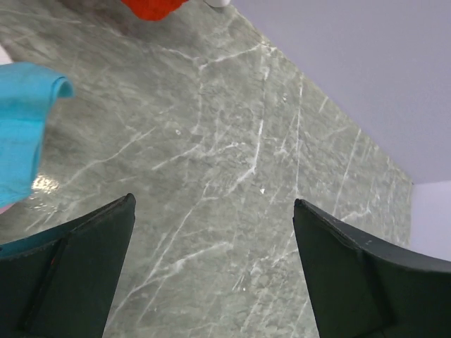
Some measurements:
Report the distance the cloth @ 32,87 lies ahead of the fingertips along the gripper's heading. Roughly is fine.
Approx. 9cm.

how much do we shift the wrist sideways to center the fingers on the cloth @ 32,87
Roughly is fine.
Left by 13cm.

